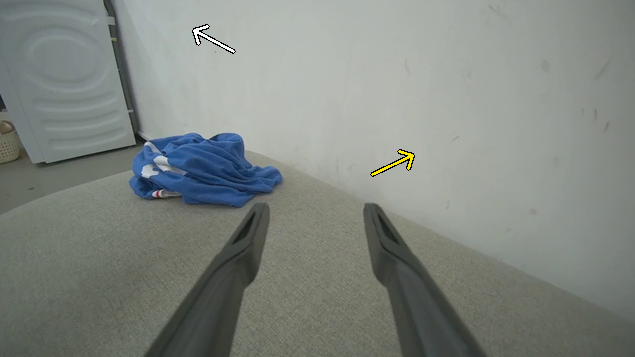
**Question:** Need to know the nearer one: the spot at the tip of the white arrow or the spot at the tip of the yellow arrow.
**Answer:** The spot at the tip of the yellow arrow.

